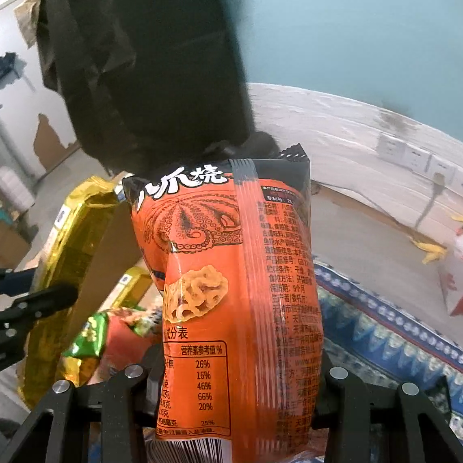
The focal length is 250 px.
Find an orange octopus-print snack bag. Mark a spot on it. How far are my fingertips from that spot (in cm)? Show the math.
Where the fingertips would meet: at (238, 331), depth ≈ 12.9 cm
Orange octopus-print snack bag: at (222, 231), depth ≈ 8.2 cm
Ahead = object depth - fingertip depth = 8.2 - 12.9 = -4.7 cm
Right of the fingertips ≈ -0.5 cm
Down from the fingertips ≈ -4.7 cm
Straight-line distance = √(ahead² + right² + down²) = √((-4.7)² + (-0.5)² + (-4.7)²) = 6.7 cm
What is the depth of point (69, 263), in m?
0.16
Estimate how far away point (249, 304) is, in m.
0.07
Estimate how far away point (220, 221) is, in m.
0.08
